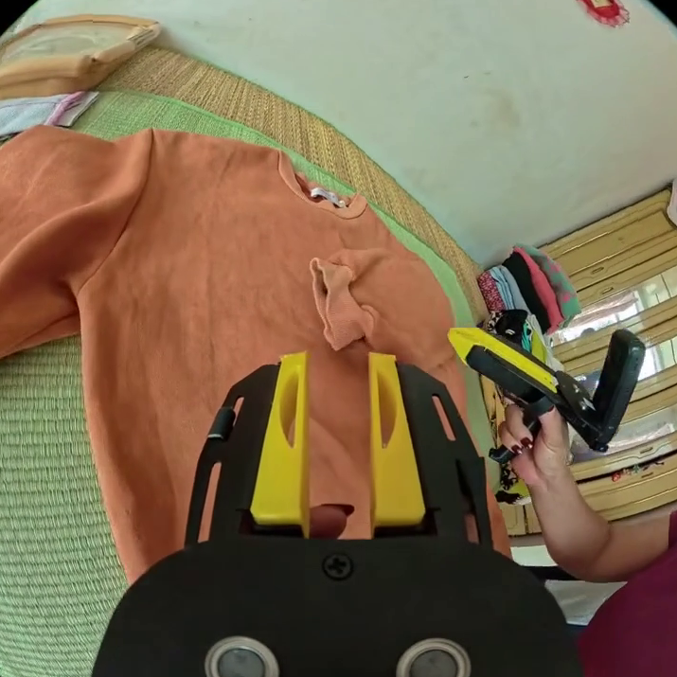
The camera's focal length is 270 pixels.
The range from the camera to the spot at (320,354) is 0.291 m.
Measured from the camera, the farther of the spot at (473,273) and the spot at (108,350) is the spot at (473,273).
From where the picture was taken, the spot at (118,222) is about 0.161 m away.
The camera is separated from the spot at (470,293) by 1.012 m.
From where the picture was taken, the spot at (436,251) is about 0.844 m away.
